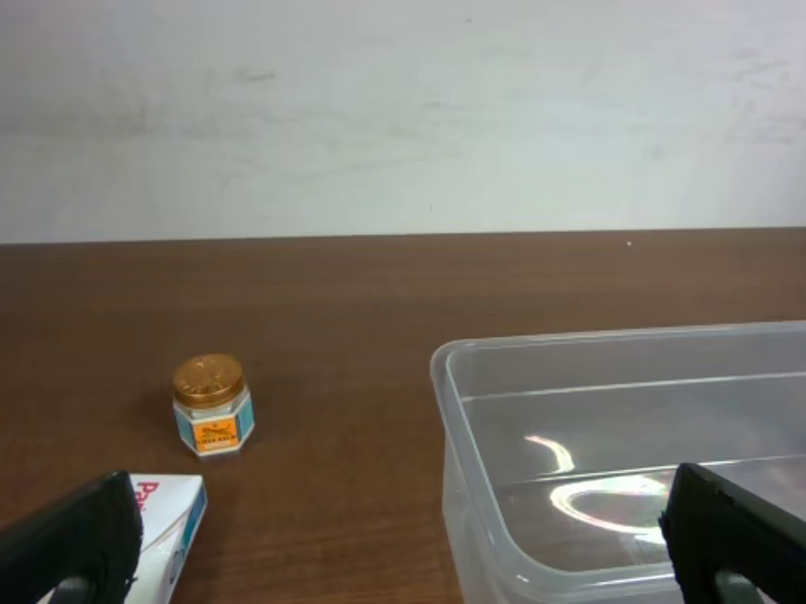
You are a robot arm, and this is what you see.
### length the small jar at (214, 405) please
58mm

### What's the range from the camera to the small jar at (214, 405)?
305mm

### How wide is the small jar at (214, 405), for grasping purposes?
41mm

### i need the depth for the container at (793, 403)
330mm

